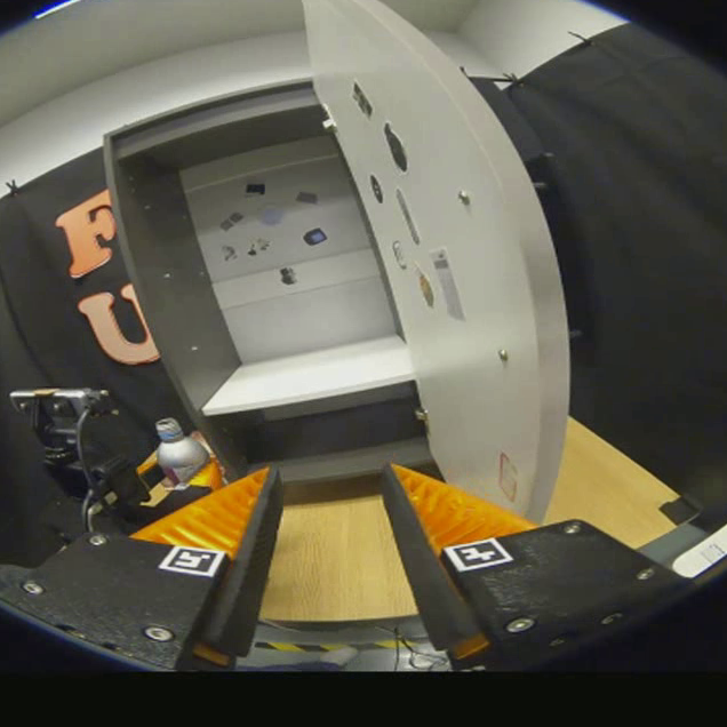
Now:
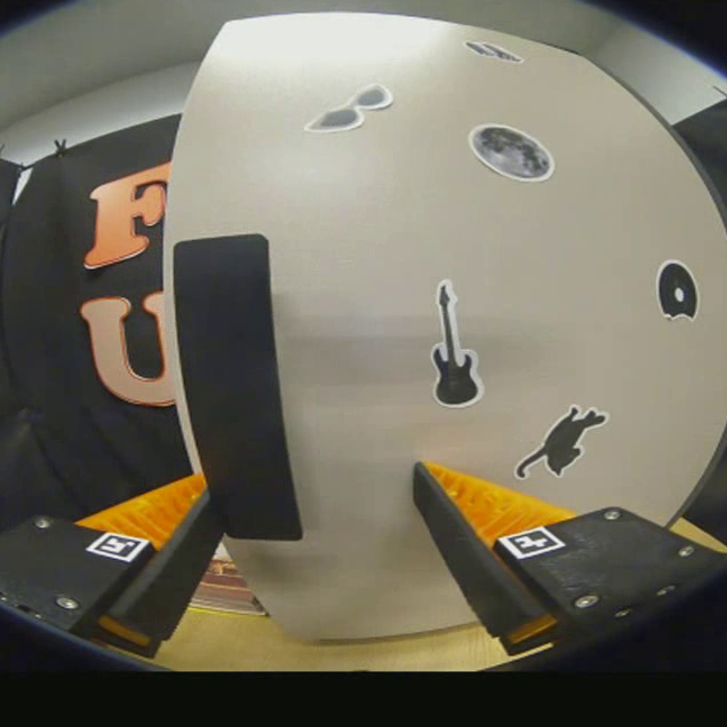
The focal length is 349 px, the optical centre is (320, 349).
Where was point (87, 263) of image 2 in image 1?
[72, 274]
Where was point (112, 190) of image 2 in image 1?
[71, 217]
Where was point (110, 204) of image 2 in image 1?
[73, 228]
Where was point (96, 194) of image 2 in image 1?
[60, 223]
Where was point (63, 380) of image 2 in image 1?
[78, 361]
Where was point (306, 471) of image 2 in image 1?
[179, 331]
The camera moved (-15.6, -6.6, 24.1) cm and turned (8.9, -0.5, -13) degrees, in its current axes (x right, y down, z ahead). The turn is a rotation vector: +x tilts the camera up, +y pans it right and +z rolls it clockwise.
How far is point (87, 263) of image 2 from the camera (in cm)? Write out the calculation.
Same point in image 1: (72, 274)
Lens distortion: too large to triangulate
Depth by eye ≈ 52.8 cm
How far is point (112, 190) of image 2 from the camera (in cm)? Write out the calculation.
Same point in image 1: (71, 217)
Lens distortion: too large to triangulate
Depth by eye ≈ 51.1 cm
